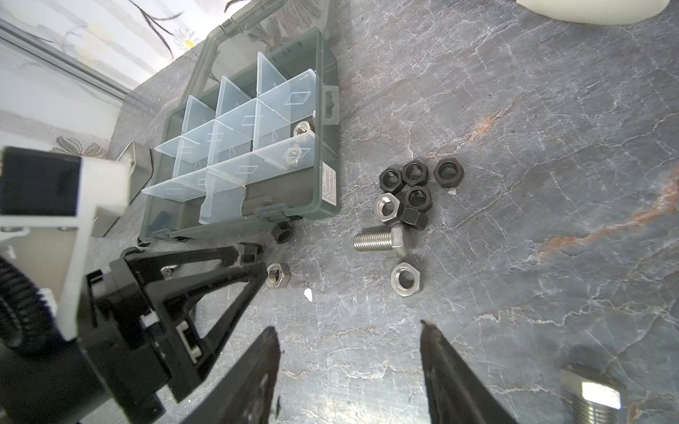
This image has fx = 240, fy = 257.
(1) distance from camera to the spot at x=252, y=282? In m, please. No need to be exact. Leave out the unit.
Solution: 0.19
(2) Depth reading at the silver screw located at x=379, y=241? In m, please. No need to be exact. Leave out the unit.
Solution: 0.20
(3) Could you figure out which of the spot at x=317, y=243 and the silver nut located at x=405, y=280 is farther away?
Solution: spot at x=317, y=243
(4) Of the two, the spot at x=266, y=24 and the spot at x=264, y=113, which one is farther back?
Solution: spot at x=266, y=24
